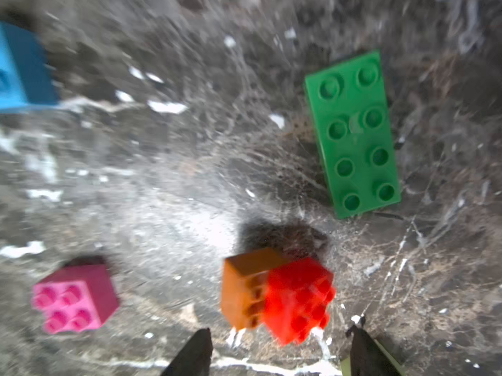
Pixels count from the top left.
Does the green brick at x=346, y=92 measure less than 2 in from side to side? yes
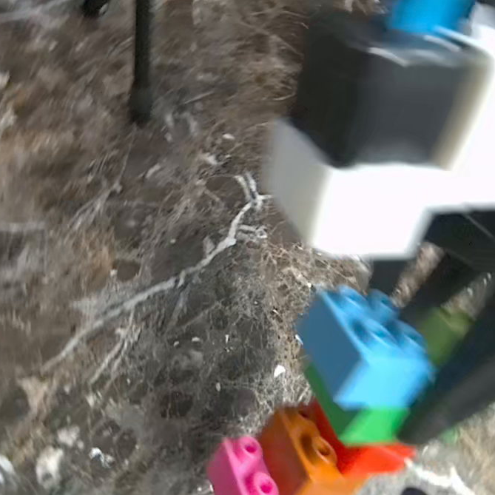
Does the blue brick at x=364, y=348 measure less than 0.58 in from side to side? no
